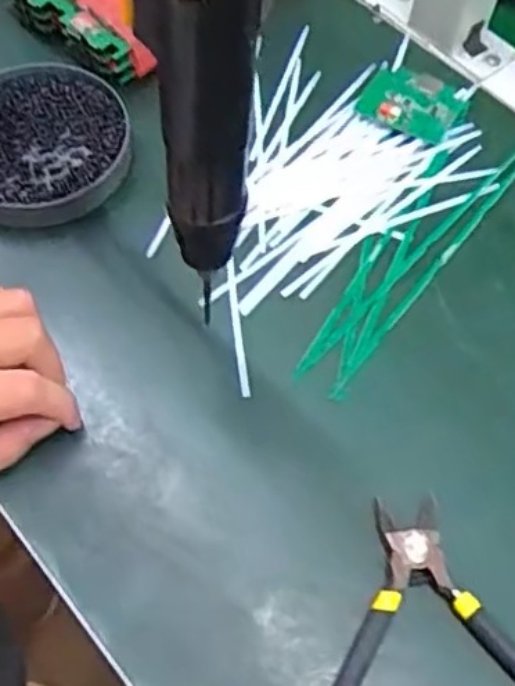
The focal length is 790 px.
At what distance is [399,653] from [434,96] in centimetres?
33.7

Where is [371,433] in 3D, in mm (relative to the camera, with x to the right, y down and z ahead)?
(59, 47, 417)

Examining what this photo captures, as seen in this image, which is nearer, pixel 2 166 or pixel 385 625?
pixel 385 625

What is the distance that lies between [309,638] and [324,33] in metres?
0.40

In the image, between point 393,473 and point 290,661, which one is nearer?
point 290,661

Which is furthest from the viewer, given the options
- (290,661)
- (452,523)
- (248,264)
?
(248,264)

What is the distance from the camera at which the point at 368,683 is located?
35.8cm

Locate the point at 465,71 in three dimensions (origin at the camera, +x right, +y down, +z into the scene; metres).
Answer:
(0.141, -0.185, 0.534)

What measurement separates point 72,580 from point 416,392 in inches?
7.77

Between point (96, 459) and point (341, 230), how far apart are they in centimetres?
19.2

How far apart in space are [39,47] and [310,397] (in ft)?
1.01

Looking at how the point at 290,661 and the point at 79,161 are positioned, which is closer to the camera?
the point at 290,661

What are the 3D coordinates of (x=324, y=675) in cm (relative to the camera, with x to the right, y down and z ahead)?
(2.9, 14.6, 35.6)

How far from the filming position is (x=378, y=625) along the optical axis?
36.6 centimetres

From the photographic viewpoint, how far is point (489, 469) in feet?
1.34

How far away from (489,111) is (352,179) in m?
0.11

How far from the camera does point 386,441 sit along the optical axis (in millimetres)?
414

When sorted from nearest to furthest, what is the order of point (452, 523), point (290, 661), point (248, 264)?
point (290, 661), point (452, 523), point (248, 264)

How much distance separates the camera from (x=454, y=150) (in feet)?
1.61

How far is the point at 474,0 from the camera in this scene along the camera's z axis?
51.0 cm

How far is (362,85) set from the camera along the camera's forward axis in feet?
1.68

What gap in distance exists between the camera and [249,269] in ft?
1.49

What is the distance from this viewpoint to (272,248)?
46.1 centimetres
